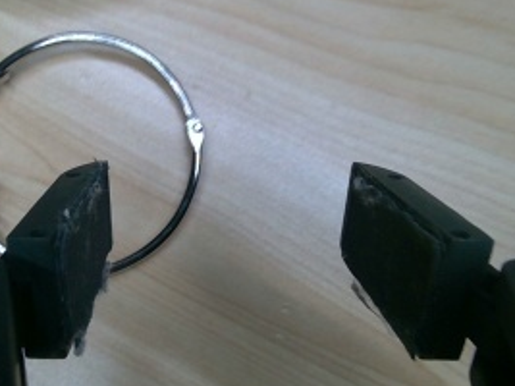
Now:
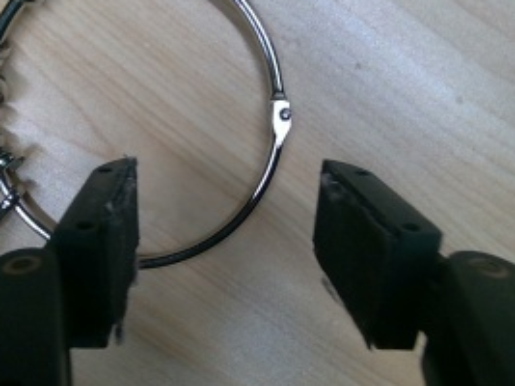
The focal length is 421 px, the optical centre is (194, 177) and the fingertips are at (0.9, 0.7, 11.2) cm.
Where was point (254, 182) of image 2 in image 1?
[184, 189]
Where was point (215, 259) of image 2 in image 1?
[163, 262]
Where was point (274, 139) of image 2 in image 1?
[194, 150]
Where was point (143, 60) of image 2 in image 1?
[85, 111]
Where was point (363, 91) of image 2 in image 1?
[257, 109]
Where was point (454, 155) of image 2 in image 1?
[345, 145]
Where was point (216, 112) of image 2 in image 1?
[145, 140]
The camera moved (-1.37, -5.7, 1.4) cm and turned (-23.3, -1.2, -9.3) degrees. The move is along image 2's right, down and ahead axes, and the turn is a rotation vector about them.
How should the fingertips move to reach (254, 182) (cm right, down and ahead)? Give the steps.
Match in image 1: (184, 189)
Lens distortion: small
With the camera's turn undone = (184, 189) rotated by (23.3, 1.2, 9.3) degrees = (205, 9)
Shift in y = 9 - 182 = -173 px
Pixels from centre = 9 - 177 = -168 px
Depth = (focal length * move down - pixels from centre * move ahead) / shift = (421 * (-5.7) - (-168) * 1.4) / (-173) = (-2399.7 - (-235.2)) / (-173) = -2164.5 / (-173) = 12.5 cm
Right of the camera = (x - centre x) * depth / focal length = (254 - 194) * 12.5 / 421 = 1.8 cm
Down from the camera = (y - centre y) * depth / focal length = (182 - 177) * 12.5 / 421 = 0.1 cm
From the fingertips = (right, down, depth) - fingertips = (1.8, 0.1, 12.5) - (0.9, 0.7, 11.2) = (0.9, -0.6, 1.3) cm
Between the fingers? maybe
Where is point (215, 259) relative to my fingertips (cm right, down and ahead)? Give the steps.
Match in image 1: (163, 262)
Lens distortion: small
With the camera's turn undone = (163, 262) rotated by (23.3, 1.2, 9.3) degrees = (173, 84)
Shift in y = 84 - 259 = -175 px
Pixels from centre = 84 - 177 = -93 px
Depth = (focal length * move down - pixels from centre * move ahead) / shift = (421 * (-5.7) - (-93) * 1.4) / (-175) = (-2399.7 - (-130.2)) / (-175) = -2269.5 / (-175) = 13.0 cm
Right of the camera = (x - centre x) * depth / focal length = (215 - 194) * 13.0 / 421 = 0.6 cm
Down from the camera = (y - centre y) * depth / focal length = (259 - 177) * 13.0 / 421 = 2.5 cm
From the fingertips = (right, down, depth) - fingertips = (0.6, 2.5, 13.0) - (0.9, 0.7, 11.2) = (-0.3, 1.8, 1.8) cm
Between the fingers? no
